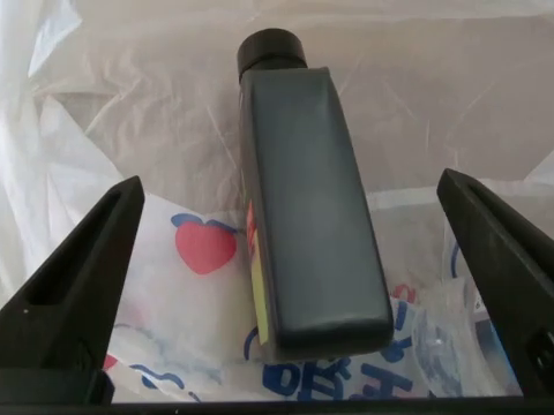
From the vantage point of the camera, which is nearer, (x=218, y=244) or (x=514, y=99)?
(x=218, y=244)

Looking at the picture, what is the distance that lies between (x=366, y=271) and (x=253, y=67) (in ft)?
0.349

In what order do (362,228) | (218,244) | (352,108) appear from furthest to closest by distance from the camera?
1. (352,108)
2. (218,244)
3. (362,228)

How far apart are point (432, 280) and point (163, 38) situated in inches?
7.91

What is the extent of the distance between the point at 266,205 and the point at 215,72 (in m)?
0.127

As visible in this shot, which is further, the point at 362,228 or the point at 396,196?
the point at 396,196

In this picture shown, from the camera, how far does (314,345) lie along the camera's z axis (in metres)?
0.111

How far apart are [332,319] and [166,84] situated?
0.165 metres

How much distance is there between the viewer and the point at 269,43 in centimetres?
17.3

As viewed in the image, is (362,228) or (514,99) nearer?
(362,228)

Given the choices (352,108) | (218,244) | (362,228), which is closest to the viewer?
(362,228)

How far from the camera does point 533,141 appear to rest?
220 mm

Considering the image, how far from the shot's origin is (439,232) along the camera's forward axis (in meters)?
0.195

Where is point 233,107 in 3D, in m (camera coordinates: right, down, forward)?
(-0.025, -0.057, 0.214)

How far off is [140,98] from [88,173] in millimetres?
52

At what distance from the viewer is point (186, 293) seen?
16.2cm

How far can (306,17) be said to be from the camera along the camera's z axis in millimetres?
236

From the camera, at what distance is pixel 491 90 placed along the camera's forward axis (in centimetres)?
22.8

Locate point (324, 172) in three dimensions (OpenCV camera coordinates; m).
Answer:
(0.016, -0.012, 0.131)

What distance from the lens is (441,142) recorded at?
0.720 feet

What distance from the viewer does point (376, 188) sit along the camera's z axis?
0.206 meters

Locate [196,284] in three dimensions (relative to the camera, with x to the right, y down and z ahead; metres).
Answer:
(-0.035, 0.034, 0.165)

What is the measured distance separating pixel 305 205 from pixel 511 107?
0.173 m
